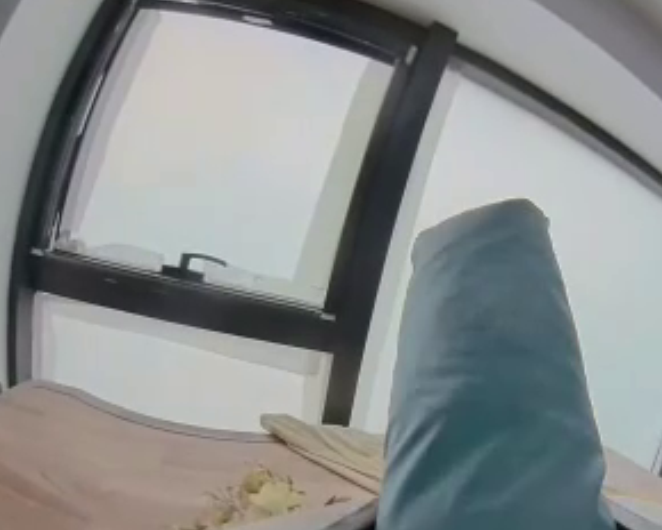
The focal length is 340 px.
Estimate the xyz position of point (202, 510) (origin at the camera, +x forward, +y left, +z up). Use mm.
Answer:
(387, 183, -282)

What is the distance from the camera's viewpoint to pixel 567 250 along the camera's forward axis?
100.2 cm

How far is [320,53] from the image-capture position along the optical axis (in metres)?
0.970

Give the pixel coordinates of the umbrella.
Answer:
(489, 503)

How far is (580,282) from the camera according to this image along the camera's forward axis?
100.5 cm

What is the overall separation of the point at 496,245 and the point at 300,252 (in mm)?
878

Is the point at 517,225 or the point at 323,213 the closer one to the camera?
the point at 517,225

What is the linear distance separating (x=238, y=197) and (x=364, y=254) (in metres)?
0.369

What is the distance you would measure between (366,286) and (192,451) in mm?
530

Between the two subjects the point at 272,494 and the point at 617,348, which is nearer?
the point at 272,494

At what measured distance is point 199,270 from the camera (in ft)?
3.212

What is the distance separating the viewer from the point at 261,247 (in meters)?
0.983

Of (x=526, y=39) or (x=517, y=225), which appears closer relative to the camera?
(x=517, y=225)

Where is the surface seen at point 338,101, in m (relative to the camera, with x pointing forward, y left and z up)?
(0.976, 0.000, 0.448)

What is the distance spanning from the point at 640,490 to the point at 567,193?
97.9 cm

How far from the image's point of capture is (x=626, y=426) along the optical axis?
101.0 cm

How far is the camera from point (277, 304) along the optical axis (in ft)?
3.037

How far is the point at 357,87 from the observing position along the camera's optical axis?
97.5 centimetres
